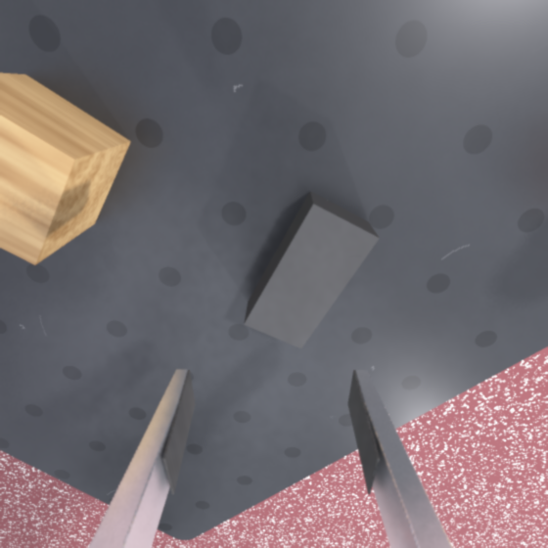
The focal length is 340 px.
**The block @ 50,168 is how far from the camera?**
About 0.109 meters

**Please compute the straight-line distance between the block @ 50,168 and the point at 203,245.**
About 0.072 meters

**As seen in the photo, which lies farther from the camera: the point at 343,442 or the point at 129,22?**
The point at 343,442

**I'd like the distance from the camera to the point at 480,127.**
About 0.141 meters

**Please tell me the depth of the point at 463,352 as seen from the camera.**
About 0.196 meters

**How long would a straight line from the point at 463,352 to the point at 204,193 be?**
About 0.166 meters

